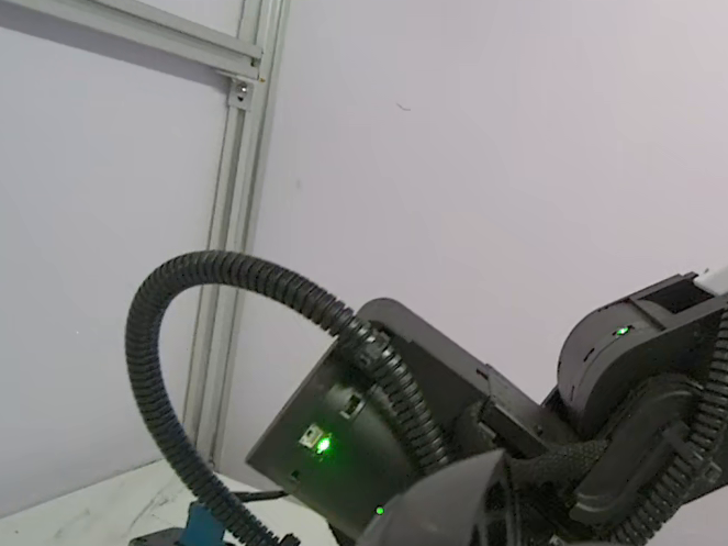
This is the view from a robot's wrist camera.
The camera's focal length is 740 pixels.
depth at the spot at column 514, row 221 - 72.5cm
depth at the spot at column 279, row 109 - 84.4cm
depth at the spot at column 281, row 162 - 84.8cm
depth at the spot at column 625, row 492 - 22.3cm
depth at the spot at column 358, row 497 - 25.1cm
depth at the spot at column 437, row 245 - 76.7cm
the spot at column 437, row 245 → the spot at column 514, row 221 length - 8.5cm
